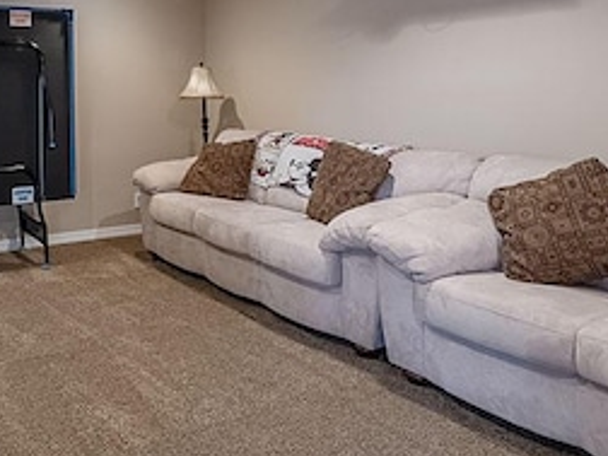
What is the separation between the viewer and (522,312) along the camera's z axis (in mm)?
2911

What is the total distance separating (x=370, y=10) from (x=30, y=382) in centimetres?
336

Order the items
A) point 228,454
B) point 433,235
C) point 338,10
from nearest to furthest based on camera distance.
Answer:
point 228,454, point 433,235, point 338,10

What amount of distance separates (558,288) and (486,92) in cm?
158

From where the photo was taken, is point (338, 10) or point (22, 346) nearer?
point (22, 346)

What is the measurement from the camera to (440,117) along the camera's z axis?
4611 millimetres

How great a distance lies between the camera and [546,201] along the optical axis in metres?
3.35

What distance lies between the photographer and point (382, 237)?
10.9 ft

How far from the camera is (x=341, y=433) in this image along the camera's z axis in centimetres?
285

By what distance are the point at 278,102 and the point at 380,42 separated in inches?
43.3

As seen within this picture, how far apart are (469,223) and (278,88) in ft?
8.55

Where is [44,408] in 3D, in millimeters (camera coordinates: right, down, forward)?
(-1066, 751, 2720)

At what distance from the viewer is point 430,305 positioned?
318 centimetres

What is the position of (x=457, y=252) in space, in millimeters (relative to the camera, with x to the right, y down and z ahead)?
(617, 89, 3300)

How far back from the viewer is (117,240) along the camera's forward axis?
5732 millimetres

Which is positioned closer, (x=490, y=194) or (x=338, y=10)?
(x=490, y=194)

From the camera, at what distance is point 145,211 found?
5122 mm

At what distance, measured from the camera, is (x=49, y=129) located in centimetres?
470

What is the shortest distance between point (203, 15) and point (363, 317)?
369 centimetres

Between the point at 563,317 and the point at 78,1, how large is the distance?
165 inches

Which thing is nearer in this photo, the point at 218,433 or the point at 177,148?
the point at 218,433

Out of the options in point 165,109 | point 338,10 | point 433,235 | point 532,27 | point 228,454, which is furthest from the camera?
point 165,109

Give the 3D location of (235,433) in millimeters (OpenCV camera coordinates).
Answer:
(-287, 777, 2724)
